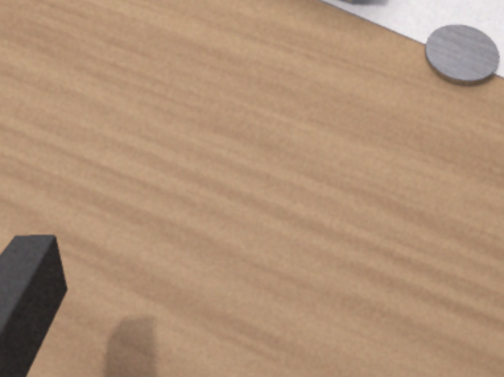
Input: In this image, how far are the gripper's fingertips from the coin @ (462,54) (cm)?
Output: 10.0 cm
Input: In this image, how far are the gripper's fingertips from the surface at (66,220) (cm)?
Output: 8.1 cm
